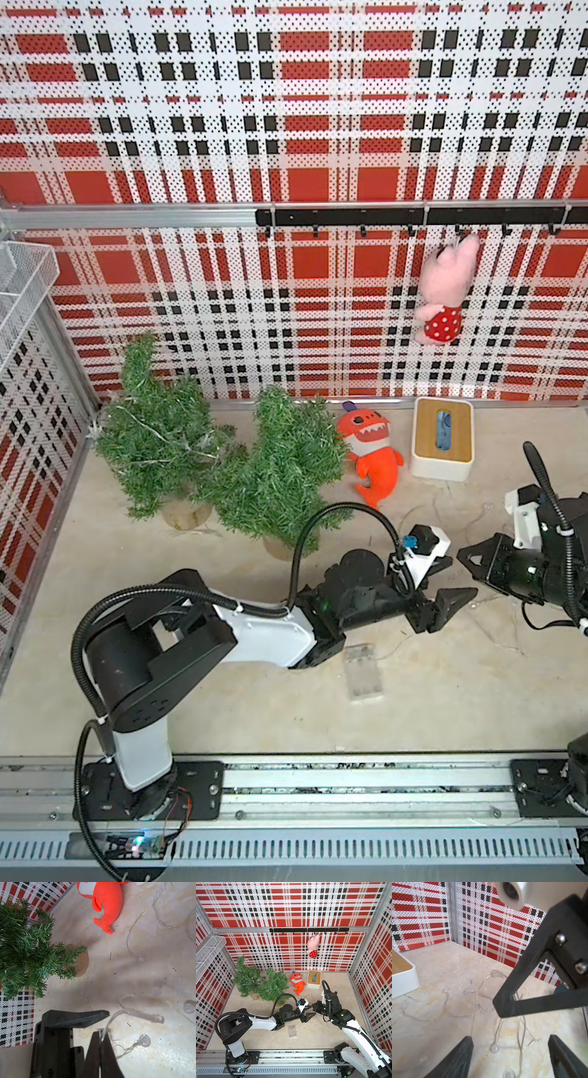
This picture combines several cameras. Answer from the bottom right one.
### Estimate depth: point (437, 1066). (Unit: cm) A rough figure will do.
Around 7cm

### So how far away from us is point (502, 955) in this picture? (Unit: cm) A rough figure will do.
Around 61cm

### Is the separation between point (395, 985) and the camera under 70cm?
Yes

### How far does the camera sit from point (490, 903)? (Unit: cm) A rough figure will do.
Around 53cm

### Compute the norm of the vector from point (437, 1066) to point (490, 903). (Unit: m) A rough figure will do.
Around 0.60m

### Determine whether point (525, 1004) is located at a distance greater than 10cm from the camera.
No

